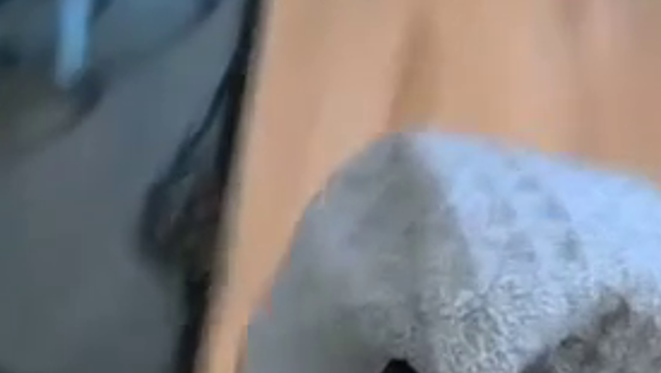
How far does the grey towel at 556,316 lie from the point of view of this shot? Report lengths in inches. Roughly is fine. 4 inches from the camera.
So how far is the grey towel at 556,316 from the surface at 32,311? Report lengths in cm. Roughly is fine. approx 178 centimetres
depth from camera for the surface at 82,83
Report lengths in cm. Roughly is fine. Close to 209 centimetres.
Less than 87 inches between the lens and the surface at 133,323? Yes
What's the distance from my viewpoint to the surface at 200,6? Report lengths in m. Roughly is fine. The depth is 2.09 metres.
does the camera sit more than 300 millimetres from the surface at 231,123 Yes
